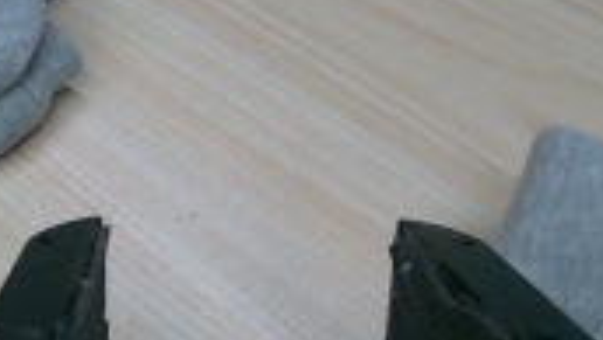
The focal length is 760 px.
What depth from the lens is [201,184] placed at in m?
0.171

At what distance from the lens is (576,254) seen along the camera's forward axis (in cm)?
14.2

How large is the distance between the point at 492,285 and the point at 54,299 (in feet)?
0.152

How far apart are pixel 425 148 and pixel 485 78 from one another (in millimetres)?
32

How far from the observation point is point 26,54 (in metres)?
0.169

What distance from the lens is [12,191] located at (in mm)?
162

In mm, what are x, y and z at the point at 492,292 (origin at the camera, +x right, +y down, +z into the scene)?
(20, 13, 83)

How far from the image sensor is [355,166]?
7.14 inches

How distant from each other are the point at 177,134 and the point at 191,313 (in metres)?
0.048

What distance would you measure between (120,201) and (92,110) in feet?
0.094

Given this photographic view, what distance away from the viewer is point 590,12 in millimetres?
233

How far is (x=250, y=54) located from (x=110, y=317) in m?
0.084

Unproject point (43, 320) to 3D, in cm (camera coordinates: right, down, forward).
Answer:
(-2.5, 1.5, 7.0)

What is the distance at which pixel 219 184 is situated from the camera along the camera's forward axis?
172 millimetres

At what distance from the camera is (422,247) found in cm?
9.5

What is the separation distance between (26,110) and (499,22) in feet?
0.431

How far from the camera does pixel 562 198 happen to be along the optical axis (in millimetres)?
147

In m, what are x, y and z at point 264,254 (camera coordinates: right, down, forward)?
(-0.008, 0.018, 0.162)
